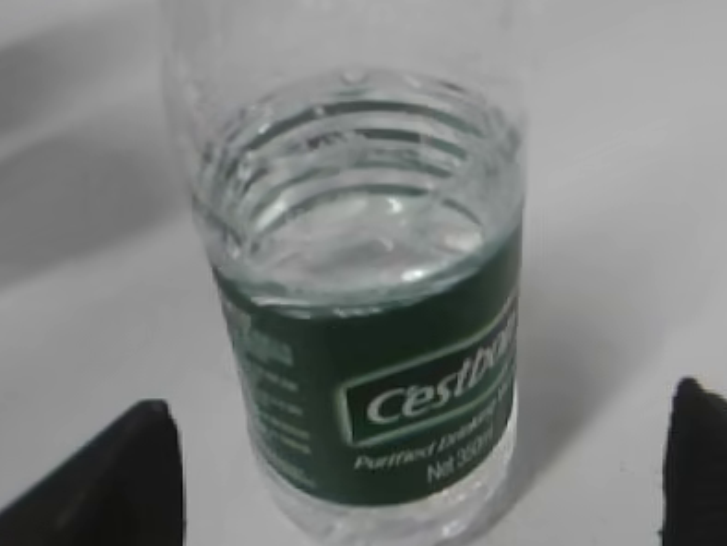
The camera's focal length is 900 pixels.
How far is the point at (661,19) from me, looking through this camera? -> 36.0 cm
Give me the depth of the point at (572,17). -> 36.6 cm
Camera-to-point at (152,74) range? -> 35.6 cm
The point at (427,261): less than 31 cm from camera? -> yes
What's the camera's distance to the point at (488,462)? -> 17.8 cm
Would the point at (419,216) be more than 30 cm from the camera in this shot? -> no
